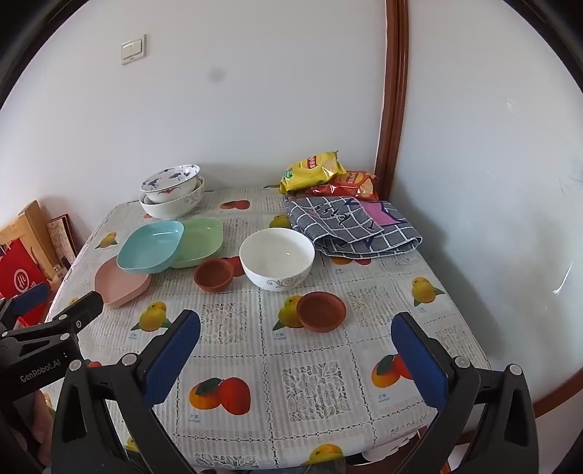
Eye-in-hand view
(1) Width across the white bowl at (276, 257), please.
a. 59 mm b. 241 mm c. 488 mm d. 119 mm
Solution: d
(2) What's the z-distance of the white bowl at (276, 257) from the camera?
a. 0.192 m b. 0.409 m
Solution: b
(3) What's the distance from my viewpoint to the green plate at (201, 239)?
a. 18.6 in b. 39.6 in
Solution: a
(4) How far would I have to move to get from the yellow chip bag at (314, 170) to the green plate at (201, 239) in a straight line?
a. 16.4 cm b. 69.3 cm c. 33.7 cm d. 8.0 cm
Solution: c
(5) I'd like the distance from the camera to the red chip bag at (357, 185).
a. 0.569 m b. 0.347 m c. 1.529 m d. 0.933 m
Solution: a
